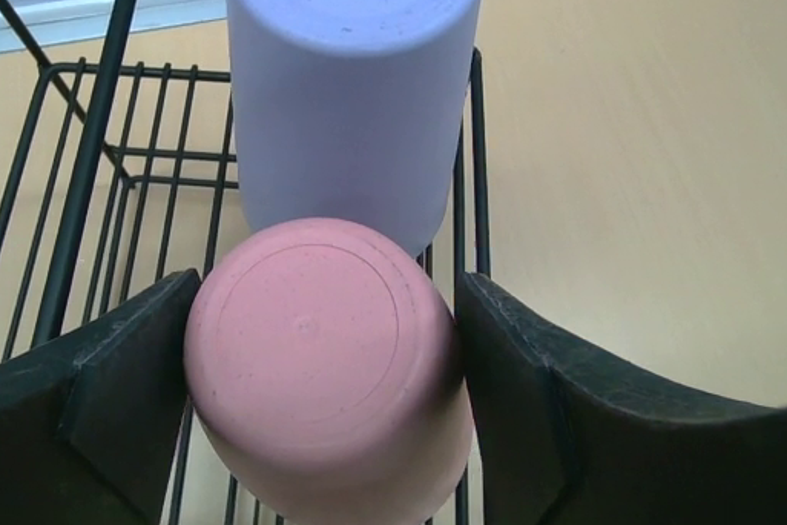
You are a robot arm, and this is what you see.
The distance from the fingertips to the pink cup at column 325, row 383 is 3.8 cm.
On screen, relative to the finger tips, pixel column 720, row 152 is higher.
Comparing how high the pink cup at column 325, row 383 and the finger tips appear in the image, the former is lower.
